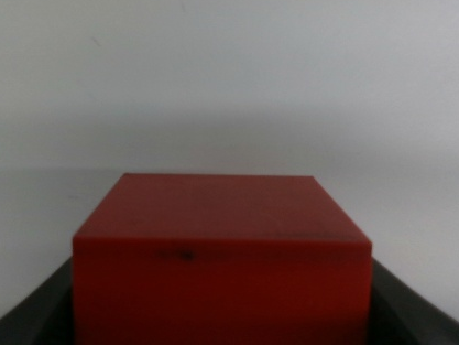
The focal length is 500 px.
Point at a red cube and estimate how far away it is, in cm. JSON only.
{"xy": [221, 257], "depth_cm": 8.7}
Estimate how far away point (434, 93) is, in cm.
17.5
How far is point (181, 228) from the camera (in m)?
0.092
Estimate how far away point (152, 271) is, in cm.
8.7
